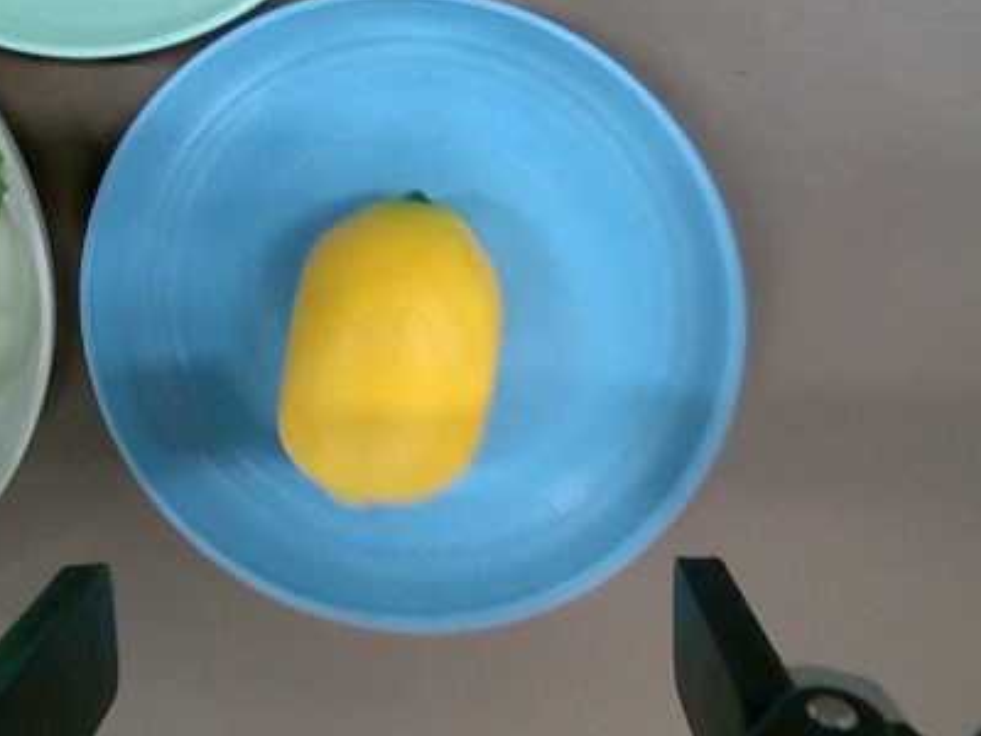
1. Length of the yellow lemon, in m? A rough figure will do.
0.09
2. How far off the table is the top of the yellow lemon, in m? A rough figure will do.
0.06
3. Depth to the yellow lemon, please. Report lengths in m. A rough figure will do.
0.25
